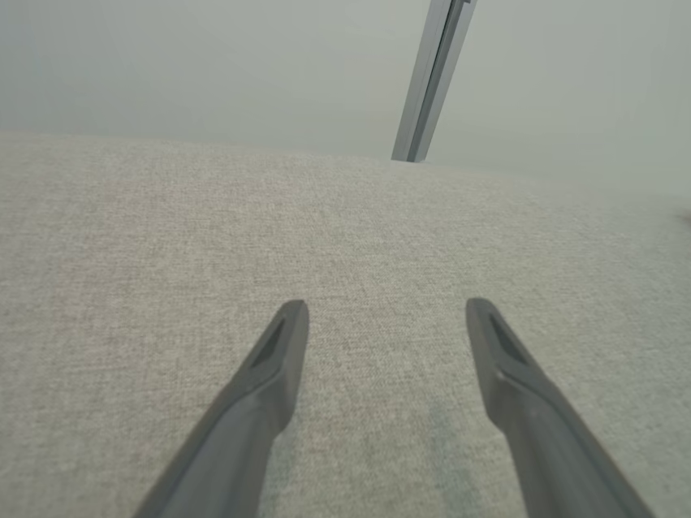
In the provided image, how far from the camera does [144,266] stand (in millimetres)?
160

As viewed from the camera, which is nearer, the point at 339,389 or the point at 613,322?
the point at 339,389

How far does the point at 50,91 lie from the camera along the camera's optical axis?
486mm

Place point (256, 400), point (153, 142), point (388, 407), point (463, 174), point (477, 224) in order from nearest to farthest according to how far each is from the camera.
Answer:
point (256, 400)
point (388, 407)
point (477, 224)
point (153, 142)
point (463, 174)

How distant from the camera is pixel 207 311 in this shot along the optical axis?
5.71 inches

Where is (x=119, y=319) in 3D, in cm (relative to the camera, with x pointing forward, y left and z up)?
(13.7, 7.3, -2.0)

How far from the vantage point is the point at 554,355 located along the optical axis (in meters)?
0.151

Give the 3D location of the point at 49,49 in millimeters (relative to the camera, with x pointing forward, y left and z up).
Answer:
(463, 316, 225)

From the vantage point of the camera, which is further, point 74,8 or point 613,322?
point 74,8

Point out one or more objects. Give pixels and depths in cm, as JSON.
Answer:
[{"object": "metal post", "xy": [437, 62], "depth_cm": 56.6}]

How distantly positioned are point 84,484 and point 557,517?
0.339 feet

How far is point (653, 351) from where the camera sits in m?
0.162

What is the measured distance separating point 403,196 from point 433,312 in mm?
112

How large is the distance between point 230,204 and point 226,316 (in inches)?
3.21

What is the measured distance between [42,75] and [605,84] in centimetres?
79.5

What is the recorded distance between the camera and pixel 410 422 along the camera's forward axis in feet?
0.390

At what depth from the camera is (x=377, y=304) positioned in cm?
16.1

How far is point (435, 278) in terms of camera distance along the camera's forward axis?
181mm
